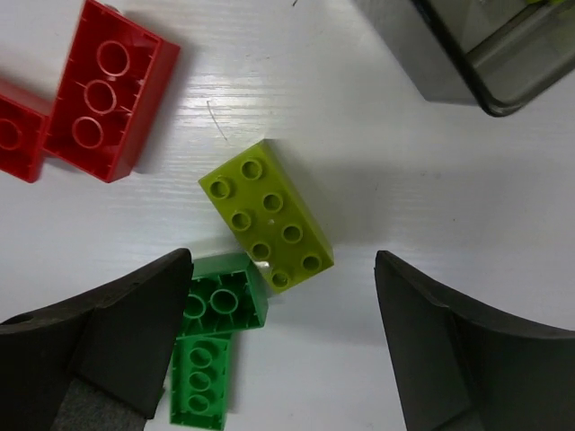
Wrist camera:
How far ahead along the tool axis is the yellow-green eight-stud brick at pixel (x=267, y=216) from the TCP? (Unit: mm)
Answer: Measured along the approach axis, the fingertips are short of the yellow-green eight-stud brick at pixel (x=267, y=216) by 16 mm.
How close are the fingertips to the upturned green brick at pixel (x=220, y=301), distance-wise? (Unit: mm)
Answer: The distance from the fingertips to the upturned green brick at pixel (x=220, y=301) is 41 mm.
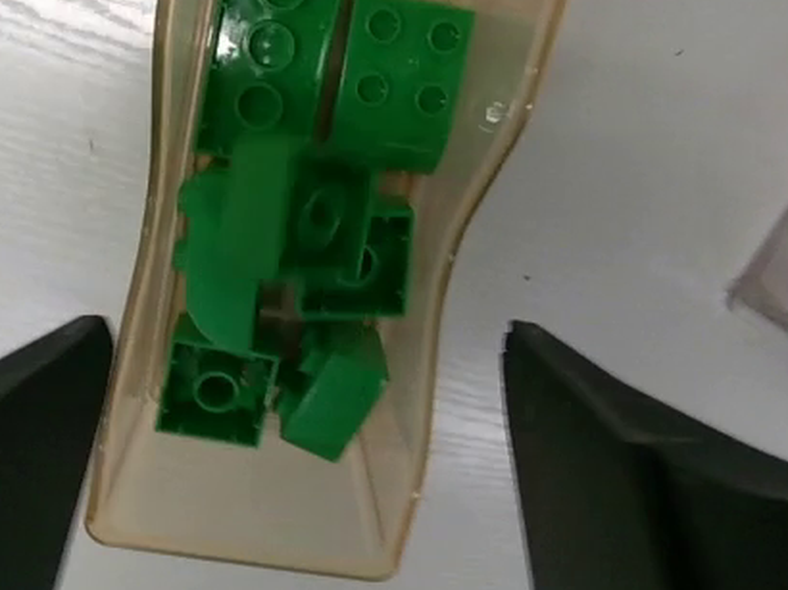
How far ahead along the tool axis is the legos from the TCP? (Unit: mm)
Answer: Measured along the approach axis, the fingertips are short of the legos by 76 mm.
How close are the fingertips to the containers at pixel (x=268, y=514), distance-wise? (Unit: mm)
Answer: The distance from the fingertips to the containers is 81 mm.
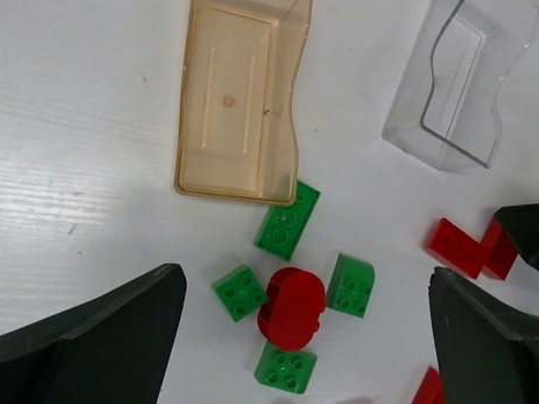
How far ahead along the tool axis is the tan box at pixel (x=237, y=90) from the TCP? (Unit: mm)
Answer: Measured along the approach axis, the fingertips are short of the tan box by 228 mm.
